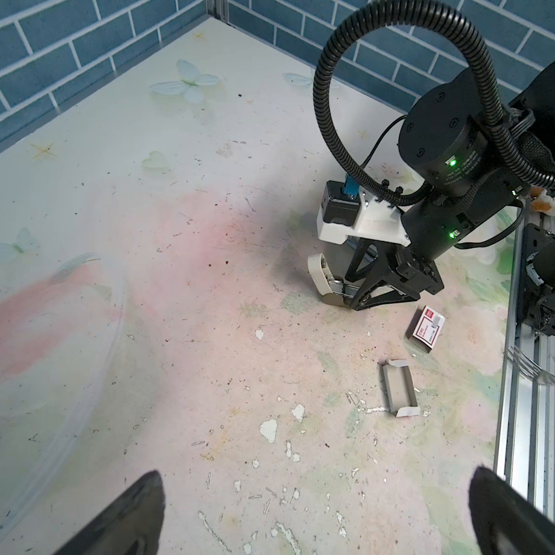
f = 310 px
distance left right from fingers to the red-and-white cardboard box @ column 427, row 329?
I'd say 14.9 cm to the right.
What distance along the pointing axis separates the jaws from the open grey cardboard tray @ column 399, row 392?
I'd say 22.1 cm.
does the gripper need to shift right to line up with the open grey cardboard tray @ column 399, row 392
Return a boolean.
True
Measured only along the gripper's pointing direction, how far away from the fingertips is the red-and-white cardboard box @ column 427, row 329?
Roughly 28.1 cm.
